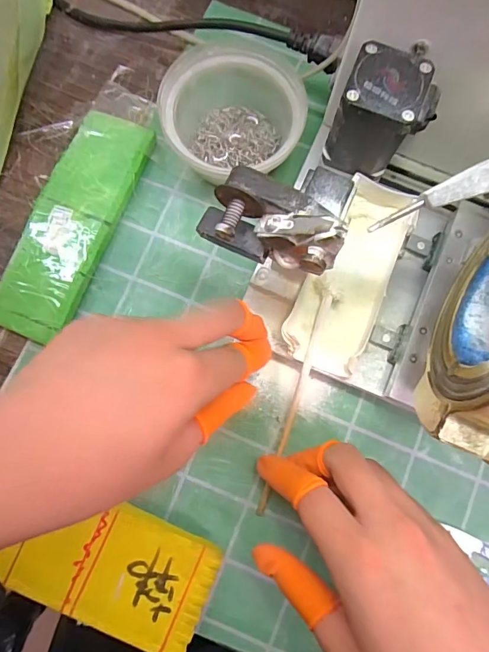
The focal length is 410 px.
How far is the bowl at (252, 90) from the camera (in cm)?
30.6
